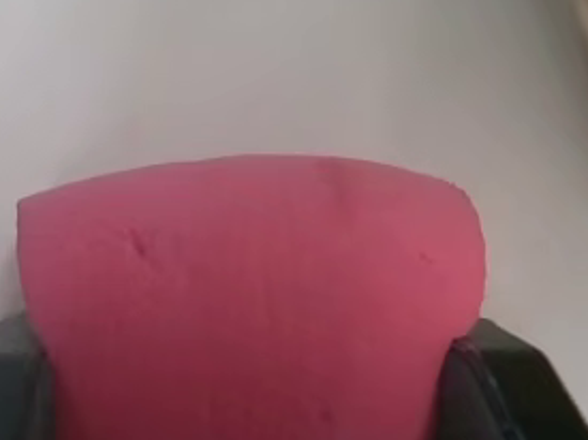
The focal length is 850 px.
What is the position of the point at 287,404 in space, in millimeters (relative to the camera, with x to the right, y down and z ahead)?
(-1, 17, 76)

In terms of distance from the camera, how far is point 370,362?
7.7 centimetres

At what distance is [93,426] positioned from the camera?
75mm

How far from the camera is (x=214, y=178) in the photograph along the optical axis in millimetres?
83

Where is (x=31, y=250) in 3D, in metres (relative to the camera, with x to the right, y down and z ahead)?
(-0.025, 0.003, 0.077)

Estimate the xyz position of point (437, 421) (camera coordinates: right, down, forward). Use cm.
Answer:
(1.3, 1.9, 8.0)

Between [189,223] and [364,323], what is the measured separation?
18 millimetres

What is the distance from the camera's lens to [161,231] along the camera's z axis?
0.08 meters

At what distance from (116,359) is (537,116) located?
0.247ft

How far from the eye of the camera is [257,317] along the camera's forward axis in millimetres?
76

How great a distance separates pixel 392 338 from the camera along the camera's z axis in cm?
7.8

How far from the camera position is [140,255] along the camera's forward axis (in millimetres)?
76

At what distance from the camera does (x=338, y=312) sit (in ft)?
0.25

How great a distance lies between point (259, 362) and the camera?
2.99 inches
